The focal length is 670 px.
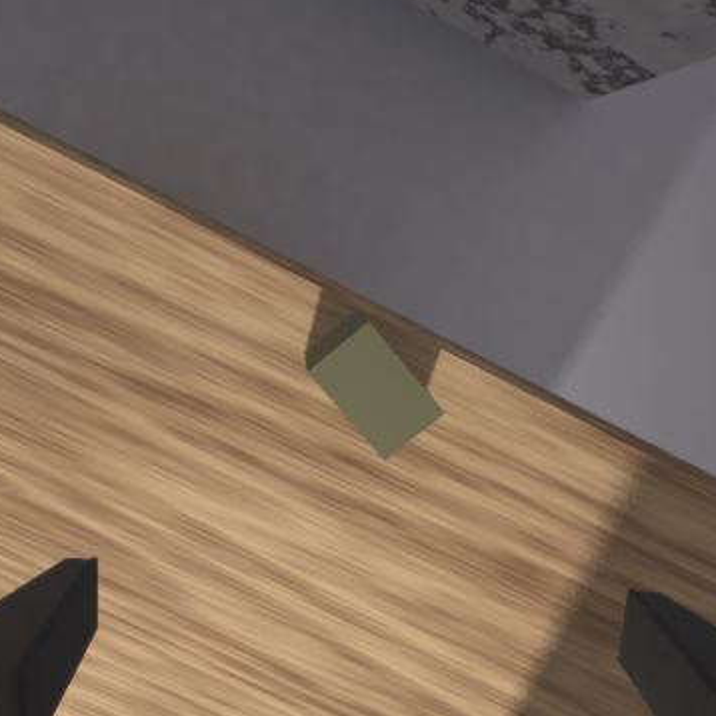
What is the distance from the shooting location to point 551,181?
33.33 inches

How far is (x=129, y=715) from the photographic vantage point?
22.9cm

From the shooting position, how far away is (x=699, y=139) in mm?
856

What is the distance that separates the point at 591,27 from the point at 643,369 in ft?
1.473

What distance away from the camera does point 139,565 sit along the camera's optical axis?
0.713 ft

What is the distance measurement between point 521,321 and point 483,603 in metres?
0.682

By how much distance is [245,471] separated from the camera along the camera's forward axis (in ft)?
0.703

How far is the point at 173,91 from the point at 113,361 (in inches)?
26.37

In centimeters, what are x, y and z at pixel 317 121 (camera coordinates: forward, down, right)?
(79.8, -28.8, -5.1)

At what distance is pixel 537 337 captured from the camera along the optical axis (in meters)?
0.889

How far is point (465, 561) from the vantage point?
0.229 meters

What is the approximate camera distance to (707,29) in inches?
22.01

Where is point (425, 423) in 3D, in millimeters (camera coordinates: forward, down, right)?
(191, 18, 18)
